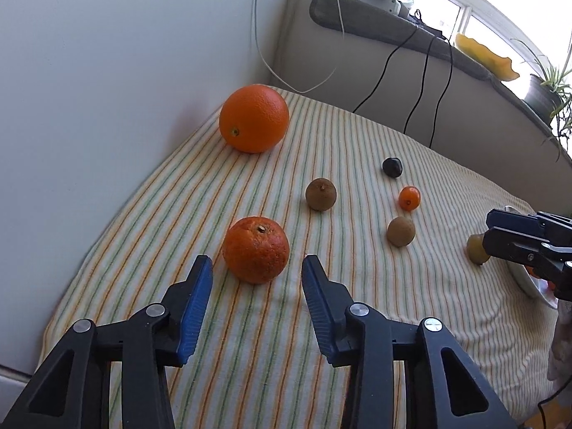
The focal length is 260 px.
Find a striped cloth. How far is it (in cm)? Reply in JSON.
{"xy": [256, 391], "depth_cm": 10.1}
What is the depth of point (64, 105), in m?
0.090
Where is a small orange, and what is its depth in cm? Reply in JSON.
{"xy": [254, 119], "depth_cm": 21.2}
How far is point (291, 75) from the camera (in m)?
0.498
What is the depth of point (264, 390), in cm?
10.2
